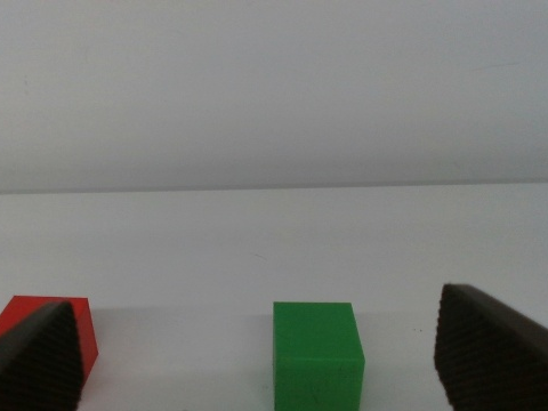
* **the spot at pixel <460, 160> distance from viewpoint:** 668 mm
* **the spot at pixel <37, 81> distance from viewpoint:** 567 mm
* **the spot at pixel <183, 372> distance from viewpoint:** 333 mm
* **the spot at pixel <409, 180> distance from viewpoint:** 678 mm
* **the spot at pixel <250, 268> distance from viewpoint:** 449 mm
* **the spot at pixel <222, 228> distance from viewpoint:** 509 mm
